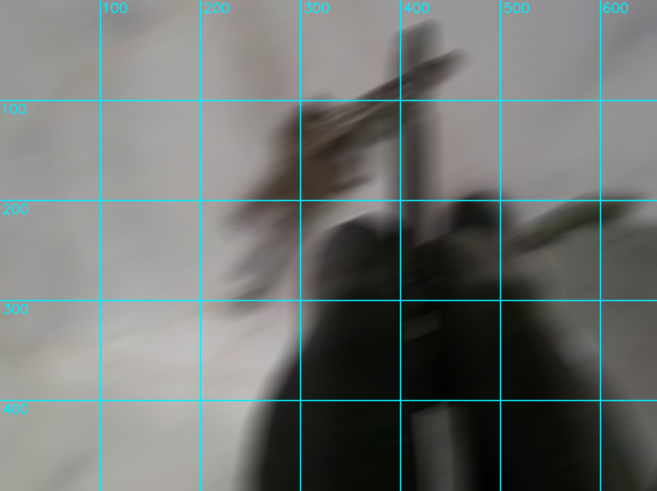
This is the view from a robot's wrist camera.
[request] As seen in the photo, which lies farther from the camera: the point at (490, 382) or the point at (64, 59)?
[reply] point at (64, 59)
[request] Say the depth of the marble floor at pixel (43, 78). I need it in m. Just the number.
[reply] 0.662
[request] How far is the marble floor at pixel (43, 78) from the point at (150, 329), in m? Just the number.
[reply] 0.279
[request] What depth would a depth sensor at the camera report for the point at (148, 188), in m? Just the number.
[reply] 0.659
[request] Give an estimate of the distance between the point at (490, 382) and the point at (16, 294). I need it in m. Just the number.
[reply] 0.721
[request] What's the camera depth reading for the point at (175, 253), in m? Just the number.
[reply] 0.663
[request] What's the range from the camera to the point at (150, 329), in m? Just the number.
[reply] 0.676
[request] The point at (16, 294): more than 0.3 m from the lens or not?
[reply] Yes
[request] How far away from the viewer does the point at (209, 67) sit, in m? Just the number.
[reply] 0.634
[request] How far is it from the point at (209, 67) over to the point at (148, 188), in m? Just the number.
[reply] 0.136
